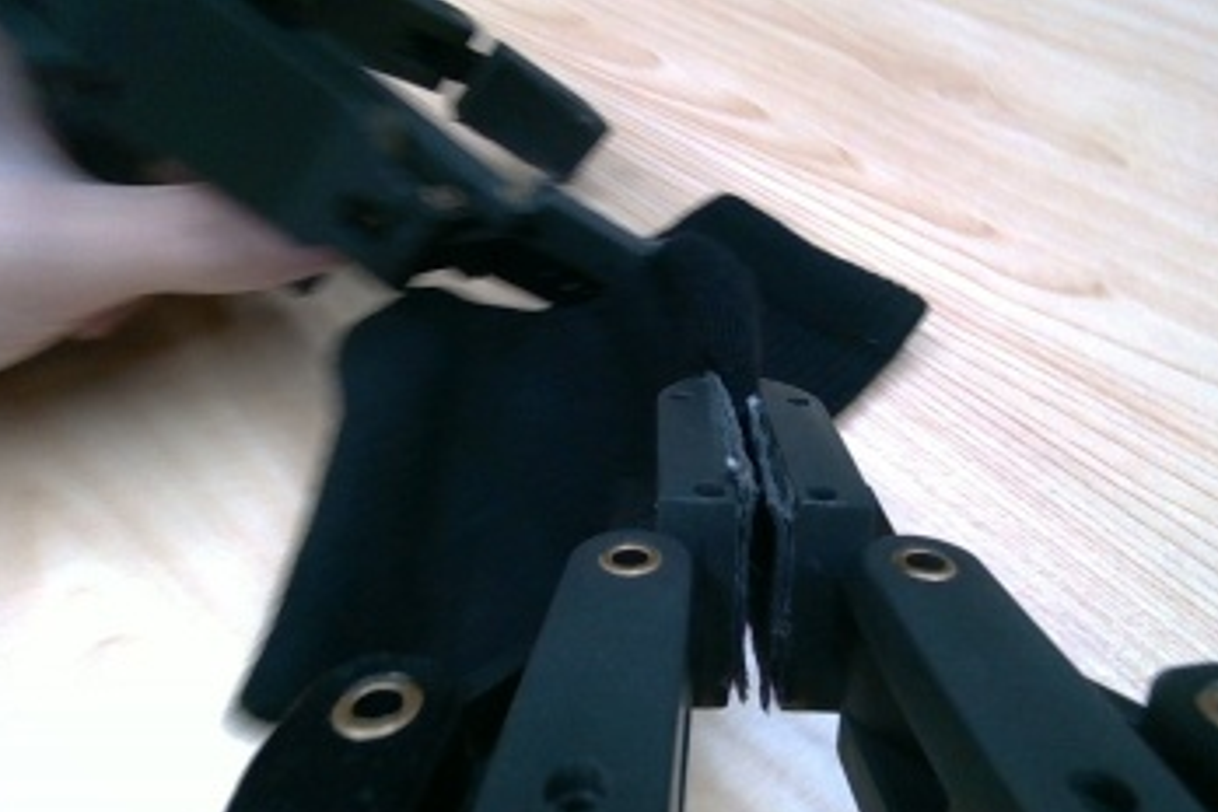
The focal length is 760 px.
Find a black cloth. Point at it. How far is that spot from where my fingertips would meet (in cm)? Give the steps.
Where the fingertips would meet: at (730, 460), depth ≈ 11.2 cm
Black cloth: at (495, 456), depth ≈ 16.7 cm
Ahead = object depth - fingertip depth = 16.7 - 11.2 = 5.5 cm
Right of the fingertips ≈ -4.7 cm
Down from the fingertips ≈ 0.2 cm
Total distance = √(ahead² + right² + down²) = √(5.5² + (-4.7)² + 0.2²) = 7.2 cm
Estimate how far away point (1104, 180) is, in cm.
22.8
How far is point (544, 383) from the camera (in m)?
0.18
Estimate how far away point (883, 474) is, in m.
0.17
